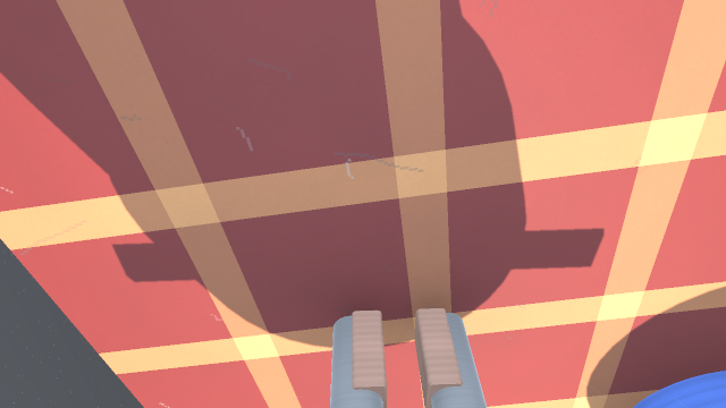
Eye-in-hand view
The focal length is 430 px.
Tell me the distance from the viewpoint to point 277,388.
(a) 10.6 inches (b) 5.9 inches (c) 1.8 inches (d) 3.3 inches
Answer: b
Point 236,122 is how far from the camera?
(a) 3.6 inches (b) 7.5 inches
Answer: a
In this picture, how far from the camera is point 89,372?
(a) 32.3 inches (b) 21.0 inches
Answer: b
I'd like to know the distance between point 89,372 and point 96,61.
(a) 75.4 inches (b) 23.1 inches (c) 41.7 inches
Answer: b
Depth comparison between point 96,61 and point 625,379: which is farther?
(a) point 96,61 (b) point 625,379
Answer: b
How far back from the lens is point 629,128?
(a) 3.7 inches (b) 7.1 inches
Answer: a
